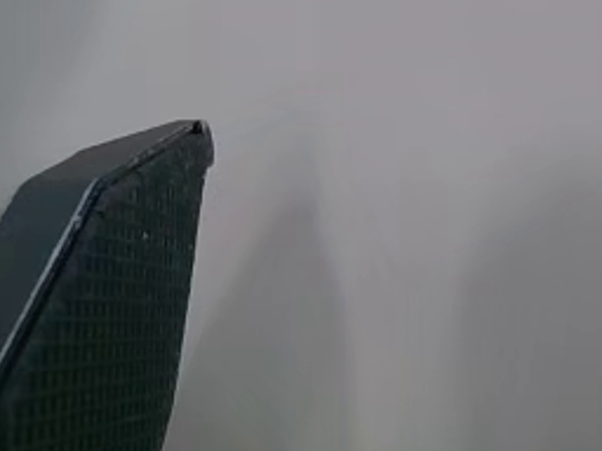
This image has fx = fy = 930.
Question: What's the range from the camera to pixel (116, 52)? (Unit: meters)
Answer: Looks like 0.143 m.

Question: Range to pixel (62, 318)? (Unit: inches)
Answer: Maybe 2.7 in.

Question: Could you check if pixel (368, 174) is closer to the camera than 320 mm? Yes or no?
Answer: yes

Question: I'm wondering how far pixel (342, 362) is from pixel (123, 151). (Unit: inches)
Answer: I'd say 1.7 in.

